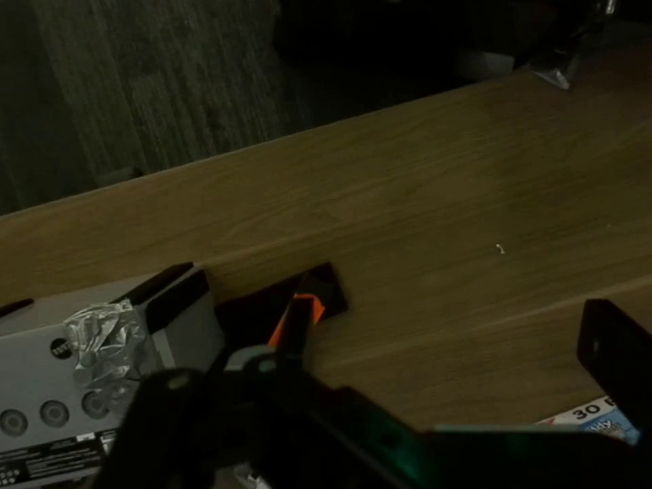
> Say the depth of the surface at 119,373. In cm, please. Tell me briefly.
In this image, the depth of the surface at 119,373 is roughly 41.2 centimeters.
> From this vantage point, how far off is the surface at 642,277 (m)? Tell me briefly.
The surface at 642,277 is at a depth of 0.607 meters.
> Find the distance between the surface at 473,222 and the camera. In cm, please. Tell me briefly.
Seen from the camera, the surface at 473,222 lies at a depth of 60.4 centimeters.
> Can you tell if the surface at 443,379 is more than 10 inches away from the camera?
yes
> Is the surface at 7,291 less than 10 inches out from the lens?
no
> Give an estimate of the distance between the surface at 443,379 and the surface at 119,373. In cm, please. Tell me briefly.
Measured point to point, the surface at 443,379 and the surface at 119,373 are 39.9 centimeters apart.
